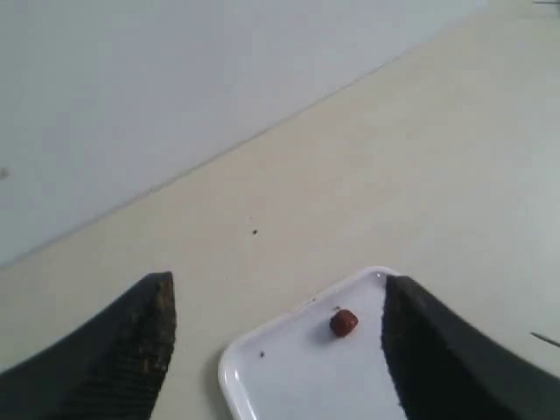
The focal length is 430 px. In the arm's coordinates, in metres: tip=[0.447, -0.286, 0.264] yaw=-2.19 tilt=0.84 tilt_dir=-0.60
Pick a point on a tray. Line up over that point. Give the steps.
Tray: at (297, 385)
Where the gripper would land: (288, 380)
Offset right in the image ≈ 0.008 m
Offset up in the image ≈ -0.004 m
Image right, in the arm's axes = (cos(yaw), sin(yaw)) = (cos(-2.19), sin(-2.19)) = (-0.580, -0.814)
Image up, in the arm's axes = (-sin(yaw), cos(yaw)) = (0.814, -0.580)
Move = offset right × image right + offset up × image up = 0.008 × (-0.580, -0.814) + (-0.004) × (0.814, -0.580) = (-0.008, -0.004) m
Goal = tip + move = (0.447, -0.286) + (-0.008, -0.004) = (0.439, -0.290) m
Length of the move = √((-0.008)² + (-0.004)²) = 0.009 m
Lined up to begin with (within 0.02 m)? 0.009 < 0.02, so yes
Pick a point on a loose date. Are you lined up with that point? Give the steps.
Loose date: at (343, 323)
Where the gripper would land: (288, 380)
Offset right in the image ≈ 0.048 m
Offset up in the image ≈ 0.044 m
Image right, in the arm's axes = (cos(yaw), sin(yaw)) = (cos(-2.19), sin(-2.19)) = (-0.580, -0.814)
Image up, in the arm's axes = (-sin(yaw), cos(yaw)) = (0.814, -0.580)
Move = offset right × image right + offset up × image up = 0.048 × (-0.580, -0.814) + 0.044 × (0.814, -0.580) = (0.008, -0.065) m
Goal = tip + move = (0.447, -0.286) + (0.008, -0.065) = (0.455, -0.351) m
Length of the move = √(0.008² + (-0.065)²) = 0.065 m
Lined up (within 0.02 m)? 0.065 ≥ 0.02, so no
